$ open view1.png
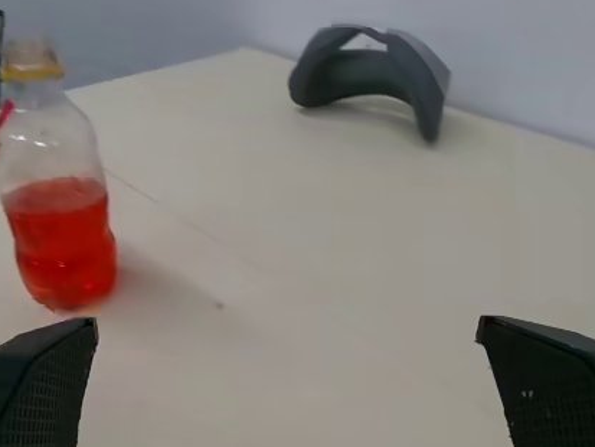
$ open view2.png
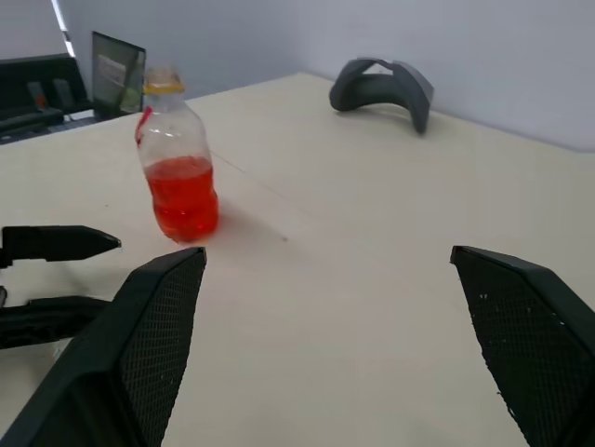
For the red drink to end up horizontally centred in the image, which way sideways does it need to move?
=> right
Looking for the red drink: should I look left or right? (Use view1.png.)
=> left
